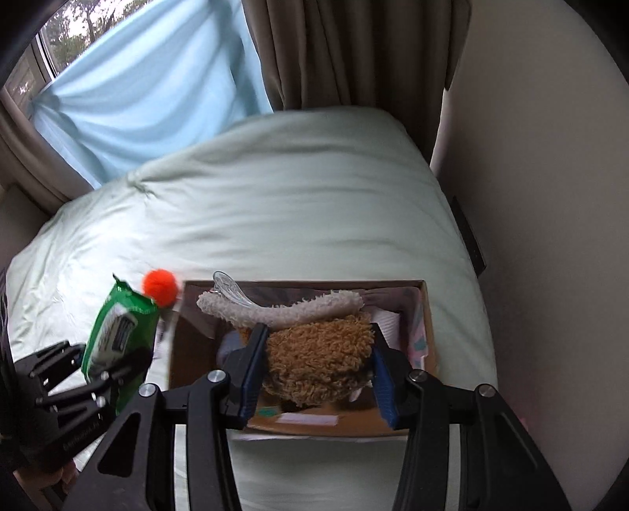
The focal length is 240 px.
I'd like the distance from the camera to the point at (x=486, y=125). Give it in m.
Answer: 0.401 m
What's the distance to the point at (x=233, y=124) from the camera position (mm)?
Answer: 589 mm
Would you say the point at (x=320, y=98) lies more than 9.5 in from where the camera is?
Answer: Yes
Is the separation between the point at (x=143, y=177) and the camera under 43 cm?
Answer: No
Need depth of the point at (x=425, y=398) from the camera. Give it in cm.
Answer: 6.4 cm
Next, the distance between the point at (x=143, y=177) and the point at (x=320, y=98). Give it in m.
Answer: 0.584 m
